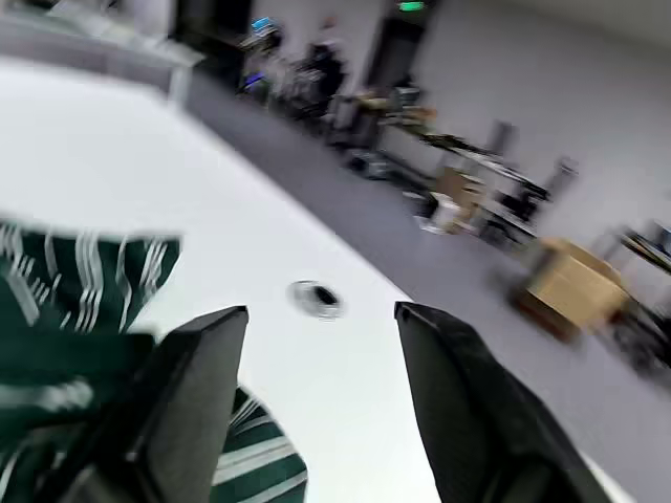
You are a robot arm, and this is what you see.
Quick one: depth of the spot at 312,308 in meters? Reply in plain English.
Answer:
Its depth is about 0.288 meters.
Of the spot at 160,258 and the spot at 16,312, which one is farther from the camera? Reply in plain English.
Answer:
My answer is the spot at 160,258.
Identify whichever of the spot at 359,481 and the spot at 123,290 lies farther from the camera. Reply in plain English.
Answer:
the spot at 123,290
